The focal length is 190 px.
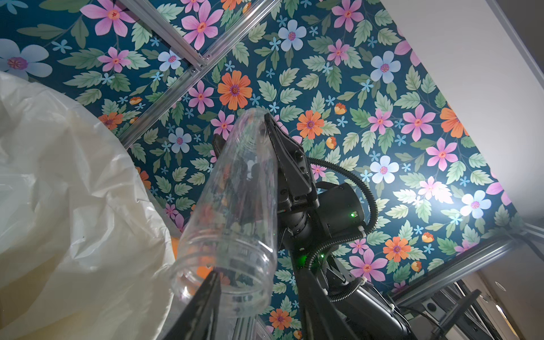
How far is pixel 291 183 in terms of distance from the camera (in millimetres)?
184

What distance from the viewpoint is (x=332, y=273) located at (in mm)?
270

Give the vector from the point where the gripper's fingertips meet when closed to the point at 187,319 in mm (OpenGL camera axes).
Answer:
(-25, 4, 31)

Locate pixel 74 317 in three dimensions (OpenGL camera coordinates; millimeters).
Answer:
(-185, -135, -186)

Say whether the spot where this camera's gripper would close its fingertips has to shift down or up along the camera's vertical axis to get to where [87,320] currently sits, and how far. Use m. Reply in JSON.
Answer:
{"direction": "down", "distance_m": 0.085}

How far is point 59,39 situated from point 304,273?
20.03 inches

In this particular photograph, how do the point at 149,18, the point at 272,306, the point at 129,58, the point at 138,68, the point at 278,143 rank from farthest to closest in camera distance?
the point at 272,306 → the point at 138,68 → the point at 129,58 → the point at 149,18 → the point at 278,143

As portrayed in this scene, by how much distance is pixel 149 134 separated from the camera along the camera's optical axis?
2.223 feet

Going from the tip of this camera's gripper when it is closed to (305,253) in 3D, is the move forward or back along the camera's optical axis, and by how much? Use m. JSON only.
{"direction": "forward", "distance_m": 0.169}

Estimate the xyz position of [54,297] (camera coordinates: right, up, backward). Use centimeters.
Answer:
(-20.8, -11.8, -18.9)

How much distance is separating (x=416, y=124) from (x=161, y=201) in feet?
2.97

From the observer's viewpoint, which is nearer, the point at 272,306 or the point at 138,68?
the point at 138,68

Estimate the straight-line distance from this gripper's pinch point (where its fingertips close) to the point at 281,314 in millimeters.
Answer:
807

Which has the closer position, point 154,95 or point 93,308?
point 93,308

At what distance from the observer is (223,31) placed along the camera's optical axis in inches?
22.26

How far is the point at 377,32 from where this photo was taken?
0.57m

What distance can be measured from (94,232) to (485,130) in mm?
985

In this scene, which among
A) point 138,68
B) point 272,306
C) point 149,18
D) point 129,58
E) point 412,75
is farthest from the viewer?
point 272,306

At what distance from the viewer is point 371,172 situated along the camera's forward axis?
24.96 inches

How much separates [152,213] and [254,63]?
55.4 centimetres

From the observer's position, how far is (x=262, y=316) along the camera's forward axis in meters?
0.75

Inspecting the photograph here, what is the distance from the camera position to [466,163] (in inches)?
23.78

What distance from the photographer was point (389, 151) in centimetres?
61.9

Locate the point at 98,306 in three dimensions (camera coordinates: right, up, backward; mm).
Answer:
(-163, -125, -187)

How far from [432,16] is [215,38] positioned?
660mm

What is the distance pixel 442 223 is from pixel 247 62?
820mm
